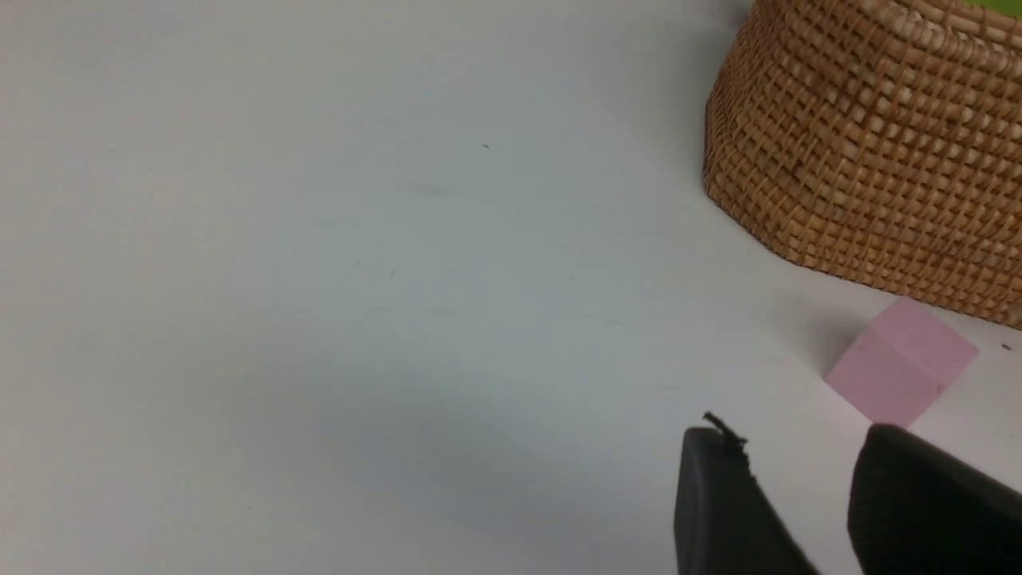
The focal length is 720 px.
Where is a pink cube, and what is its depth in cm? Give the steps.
Location: (901, 370)
Edge pixels: (860, 411), (940, 320)
Size in the image = sqrt((940 - 860)**2 + (411 - 320)**2) = 121 px
Actual size ~ 4.8 cm
Depth = focal length * actual size / size in the image = 720 * 4.8 / 121 = 28.6 cm
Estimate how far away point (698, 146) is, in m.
0.42
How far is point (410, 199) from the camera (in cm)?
32.5
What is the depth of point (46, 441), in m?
0.21
